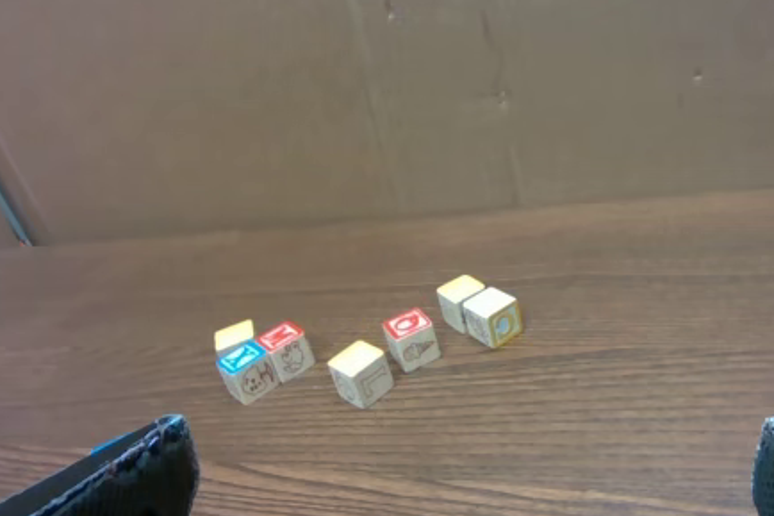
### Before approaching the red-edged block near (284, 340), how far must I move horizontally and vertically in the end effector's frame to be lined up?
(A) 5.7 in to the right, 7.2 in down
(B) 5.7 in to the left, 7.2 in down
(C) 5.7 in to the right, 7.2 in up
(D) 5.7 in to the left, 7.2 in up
B

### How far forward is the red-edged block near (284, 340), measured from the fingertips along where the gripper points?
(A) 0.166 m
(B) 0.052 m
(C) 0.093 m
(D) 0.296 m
D

